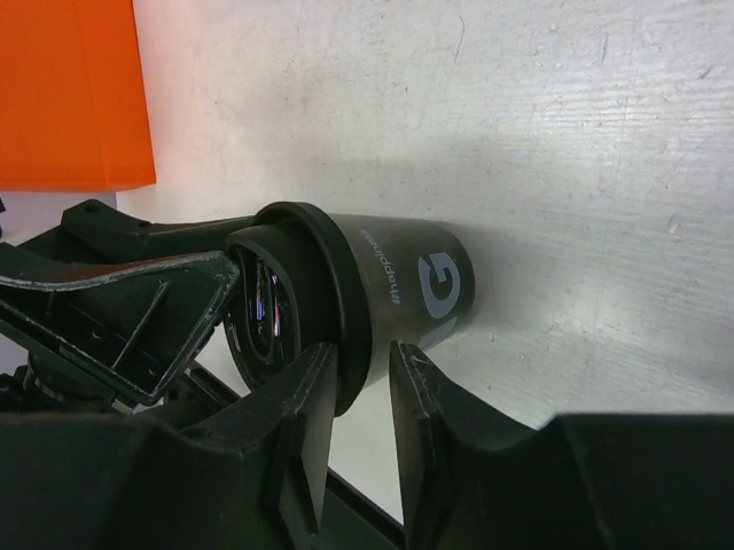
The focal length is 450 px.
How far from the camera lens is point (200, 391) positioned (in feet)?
1.574

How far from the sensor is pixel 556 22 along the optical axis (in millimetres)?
182

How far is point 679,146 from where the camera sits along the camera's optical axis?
0.159 m

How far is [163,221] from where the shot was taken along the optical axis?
506 mm

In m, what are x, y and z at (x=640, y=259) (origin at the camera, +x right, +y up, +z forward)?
(0.107, 0.005, 0.173)

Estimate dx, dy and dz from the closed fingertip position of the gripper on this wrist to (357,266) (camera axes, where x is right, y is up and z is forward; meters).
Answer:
(0.000, 0.021, 0.007)

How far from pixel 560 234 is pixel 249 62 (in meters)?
0.268

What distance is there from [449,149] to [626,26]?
8.8cm

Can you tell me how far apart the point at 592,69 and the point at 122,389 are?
24.2 cm

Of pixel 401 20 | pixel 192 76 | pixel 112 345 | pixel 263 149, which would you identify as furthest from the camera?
pixel 192 76

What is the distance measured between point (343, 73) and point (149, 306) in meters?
0.175

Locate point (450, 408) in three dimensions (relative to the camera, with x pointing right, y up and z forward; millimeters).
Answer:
(16, -26, 85)

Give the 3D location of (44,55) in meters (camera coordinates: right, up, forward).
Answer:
(-0.307, 0.209, 0.428)

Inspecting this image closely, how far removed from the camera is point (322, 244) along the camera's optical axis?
15.2 centimetres

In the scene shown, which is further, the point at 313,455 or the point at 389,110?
the point at 389,110

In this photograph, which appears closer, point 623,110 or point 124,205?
point 623,110

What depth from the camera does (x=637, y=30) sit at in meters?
0.163

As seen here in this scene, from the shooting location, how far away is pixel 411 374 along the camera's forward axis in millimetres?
107

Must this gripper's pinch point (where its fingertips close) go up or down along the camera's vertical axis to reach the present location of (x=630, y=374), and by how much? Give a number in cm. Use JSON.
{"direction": "down", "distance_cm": 2.2}

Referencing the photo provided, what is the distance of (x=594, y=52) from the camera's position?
0.570 ft

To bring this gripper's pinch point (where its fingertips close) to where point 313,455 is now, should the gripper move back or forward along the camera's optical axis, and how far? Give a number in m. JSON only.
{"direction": "back", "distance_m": 0.053}

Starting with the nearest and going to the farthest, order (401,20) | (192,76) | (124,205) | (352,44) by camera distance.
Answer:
(401,20)
(352,44)
(192,76)
(124,205)

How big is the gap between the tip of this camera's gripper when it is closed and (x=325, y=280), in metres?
0.020

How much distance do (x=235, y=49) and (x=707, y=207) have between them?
33.3 centimetres

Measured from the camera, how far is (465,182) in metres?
0.223

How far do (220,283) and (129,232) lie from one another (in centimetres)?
8.1
